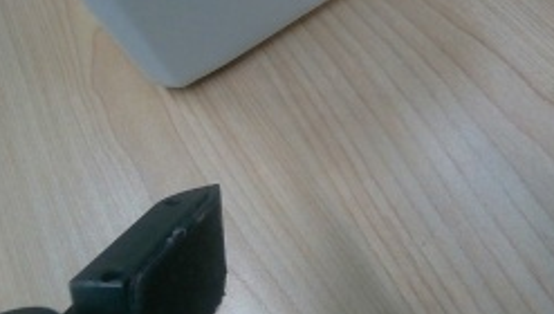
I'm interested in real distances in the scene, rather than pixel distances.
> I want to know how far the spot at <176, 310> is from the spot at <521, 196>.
Looks like 4.7in.
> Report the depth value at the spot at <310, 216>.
6.5in.
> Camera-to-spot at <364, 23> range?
About 7.9in from the camera.
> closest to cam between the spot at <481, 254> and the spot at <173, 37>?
I'd say the spot at <481, 254>.
